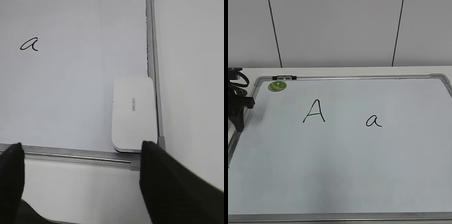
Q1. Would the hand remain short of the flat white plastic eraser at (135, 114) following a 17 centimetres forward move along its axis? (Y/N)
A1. Y.

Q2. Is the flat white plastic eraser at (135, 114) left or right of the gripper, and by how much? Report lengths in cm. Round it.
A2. 8 right

